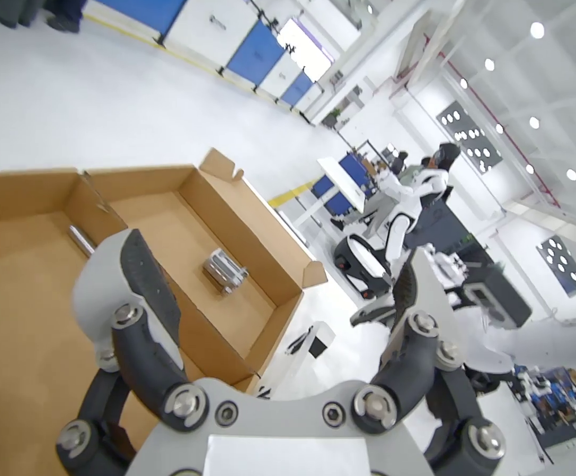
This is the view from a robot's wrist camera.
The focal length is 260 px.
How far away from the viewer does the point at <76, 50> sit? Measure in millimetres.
1637 millimetres
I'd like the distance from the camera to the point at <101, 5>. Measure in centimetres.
213.2 centimetres
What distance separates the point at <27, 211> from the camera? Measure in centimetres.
25.6 centimetres
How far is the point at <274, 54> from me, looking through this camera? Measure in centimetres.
441.3 centimetres
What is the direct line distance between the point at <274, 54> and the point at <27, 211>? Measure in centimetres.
526.4 centimetres
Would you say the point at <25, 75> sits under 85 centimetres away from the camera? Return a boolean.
False
